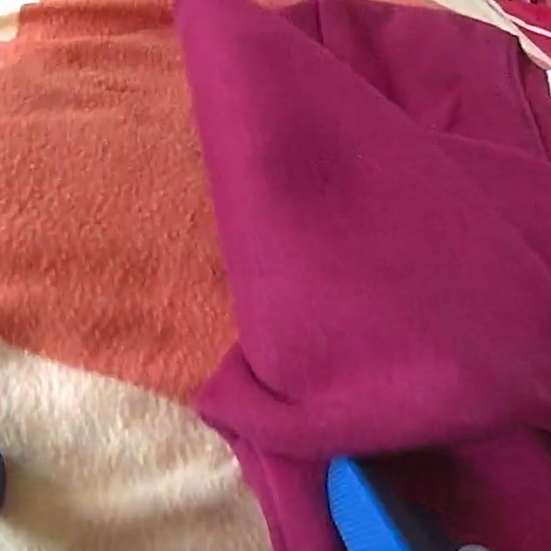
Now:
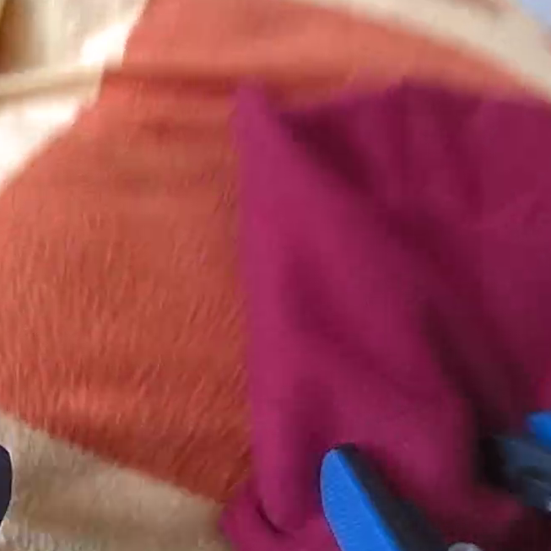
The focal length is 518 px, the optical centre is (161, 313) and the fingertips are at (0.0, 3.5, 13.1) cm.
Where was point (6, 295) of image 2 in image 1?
out of view
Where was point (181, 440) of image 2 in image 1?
[90, 324]
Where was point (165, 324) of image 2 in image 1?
[70, 217]
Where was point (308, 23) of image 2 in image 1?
out of view
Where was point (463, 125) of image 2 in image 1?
[381, 30]
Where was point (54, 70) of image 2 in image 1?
out of view
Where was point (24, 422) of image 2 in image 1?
out of view
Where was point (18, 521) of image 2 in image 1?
out of view
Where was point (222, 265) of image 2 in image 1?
[127, 163]
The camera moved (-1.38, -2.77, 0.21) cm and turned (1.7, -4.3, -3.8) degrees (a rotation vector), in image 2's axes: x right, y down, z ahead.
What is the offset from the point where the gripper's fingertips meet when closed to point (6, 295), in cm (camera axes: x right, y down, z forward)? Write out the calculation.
In image 1: out of view, so can't triangulate
Depth ≈ 13.9 cm
Right of the camera = (x - centre x) * depth / focal length = (6 - 161) * 13.9 / 518 = -4.2 cm
Down from the camera = (y - centre y) * depth / focal length = (295 - 313) * 13.9 / 518 = -0.5 cm
Offset = (right, down, depth) - fingertips = (-4.2, -0.5, 13.9) - (0.0, 3.5, 13.1) = (-4.2, -4.0, 0.8) cm
Would closing now pinch that exact spot? no
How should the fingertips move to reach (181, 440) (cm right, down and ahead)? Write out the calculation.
In image 1: (90, 324)
Lens distortion: small
With the camera's turn undone = (90, 324) rotated by (-1.7, 4.3, 3.8) degrees = (128, 336)
Shift in y = 336 - 440 = -104 px
Pixels from centre = 336 - 313 = 23 px
Depth = (focal length * move down - pixels from centre * move ahead) / shift = (518 * (-2.77) - 23 * 0.21) / (-104) = (-1434.86 - 4.83) / (-104) = -1439.69 / (-104) = 13.8 cm
Right of the camera = (x - centre x) * depth / focal length = (181 - 161) * 13.8 / 518 = 0.5 cm
Down from the camera = (y - centre y) * depth / focal length = (440 - 313) * 13.8 / 518 = 3.4 cm
Offset = (right, down, depth) - fingertips = (0.5, 3.4, 13.8) - (0.0, 3.5, 13.1) = (0.5, -0.1, 0.7) cm
Would closing now pinch that exact spot? maybe
